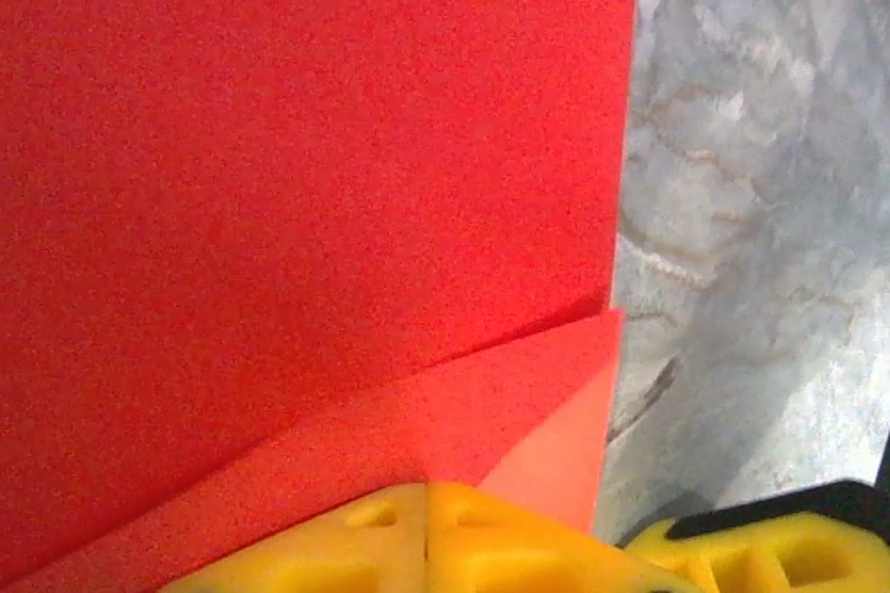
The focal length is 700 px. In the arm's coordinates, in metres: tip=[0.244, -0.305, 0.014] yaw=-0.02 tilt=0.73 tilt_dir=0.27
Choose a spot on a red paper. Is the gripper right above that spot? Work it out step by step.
Red paper: at (446, 423)
Where the gripper would land: (416, 519)
Offset right in the image ≈ 0.004 m
Offset up in the image ≈ 0.014 m
Image right, in the arm's axes = (cos(yaw), sin(yaw)) = (cos(-0.02), sin(-0.02)) = (1.000, -0.020)
Image up, in the arm's axes = (-sin(yaw), cos(yaw)) = (0.020, 1.000)
Move = offset right × image right + offset up × image up = 0.004 × (1.000, -0.020) + 0.014 × (0.020, 1.000) = (0.004, 0.014) m
New position = tip + move = (0.244, -0.305) + (0.004, 0.014) = (0.248, -0.291) m
Length of the move = √(0.004² + 0.014²) = 0.015 m
Lined up (within 0.02 m)? 0.015 < 0.02, so yes
